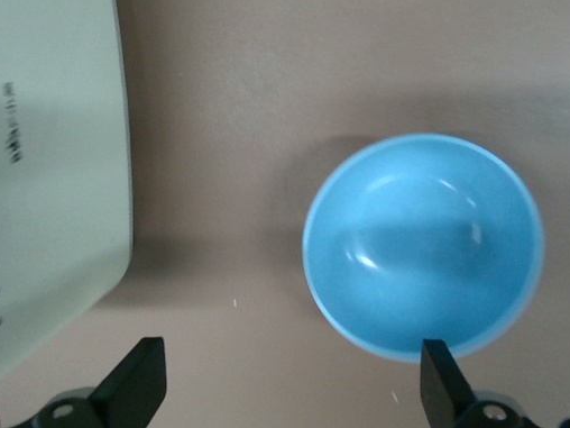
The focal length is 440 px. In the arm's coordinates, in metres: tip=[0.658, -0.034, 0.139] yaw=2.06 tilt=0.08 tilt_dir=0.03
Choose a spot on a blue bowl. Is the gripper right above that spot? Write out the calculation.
Blue bowl: pixel (422, 246)
Spot straight below the gripper: (307, 285)
Error right in the picture ≈ 0.073 m
Error up in the picture ≈ 0.010 m
Picture right, in the arm's axes = (cos(yaw), sin(yaw)) = (cos(2.06), sin(2.06)) = (-0.470, 0.883)
Picture up, in the arm's axes = (-sin(yaw), cos(yaw)) = (-0.883, -0.470)
Move = error right * picture right + error up * picture up = 0.073 * (-0.470, 0.883) + 0.010 * (-0.883, -0.470) = (-0.043, 0.060) m
Target = tip + move = (0.658, -0.034) + (-0.043, 0.060) = (0.615, 0.026) m
Length of the move = sqrt((-0.043)^2 + 0.060^2) = 0.074 m
Lined up (within 0.02 m)? 0.074 >= 0.02, so no
